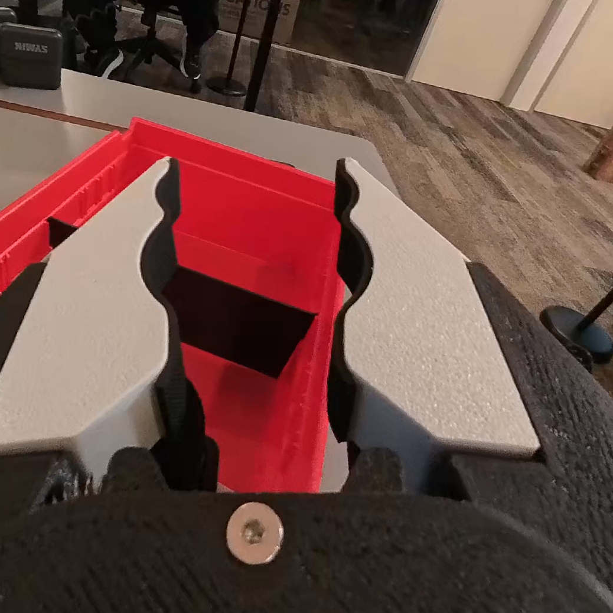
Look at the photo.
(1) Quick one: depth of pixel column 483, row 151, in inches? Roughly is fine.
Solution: Roughly 122 in.
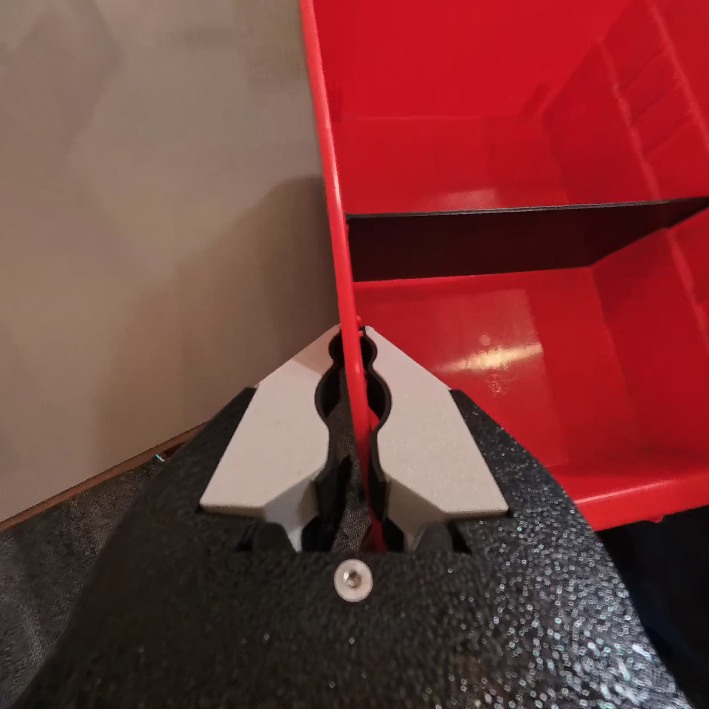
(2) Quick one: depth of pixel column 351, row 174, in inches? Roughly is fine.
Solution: Roughly 9 in.
